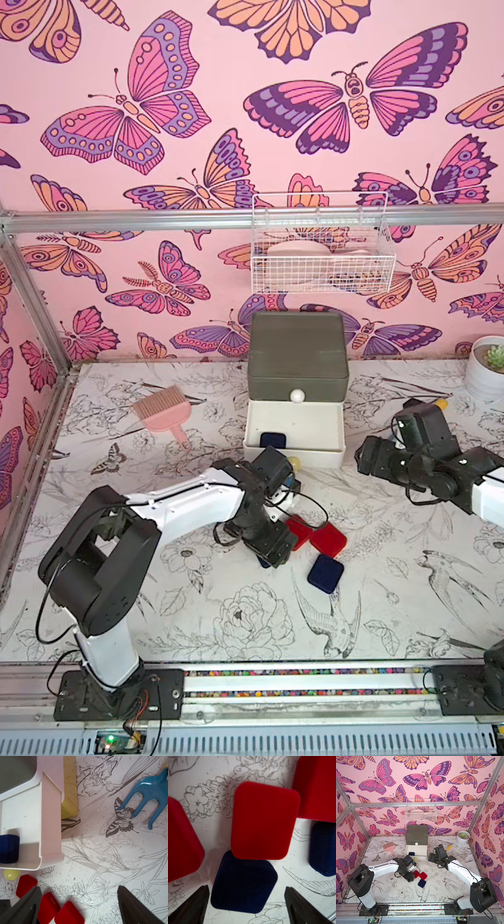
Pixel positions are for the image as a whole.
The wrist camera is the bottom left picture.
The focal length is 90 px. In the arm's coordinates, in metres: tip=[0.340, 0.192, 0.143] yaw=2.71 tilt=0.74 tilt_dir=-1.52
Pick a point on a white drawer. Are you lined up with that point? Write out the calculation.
White drawer: at (48, 828)
Where the gripper would land if lowered vertically: (102, 872)
Error right in the image ≈ -0.060 m
Error up in the image ≈ 0.073 m
Image right, in the arm's axes = (cos(yaw), sin(yaw)) = (cos(2.71), sin(2.71)) = (-0.908, 0.418)
Image up, in the arm's axes = (-sin(yaw), cos(yaw)) = (-0.418, -0.908)
Move = error right × image right + error up × image up = -0.060 × (-0.908, 0.418) + 0.073 × (-0.418, -0.908) = (0.024, -0.091) m
Target = tip + move = (0.340, 0.192) + (0.024, -0.091) = (0.364, 0.101) m
Length of the move = √(0.024² + (-0.091)²) = 0.094 m
Lined up (within 0.02 m)? 0.094 ≥ 0.02, so no
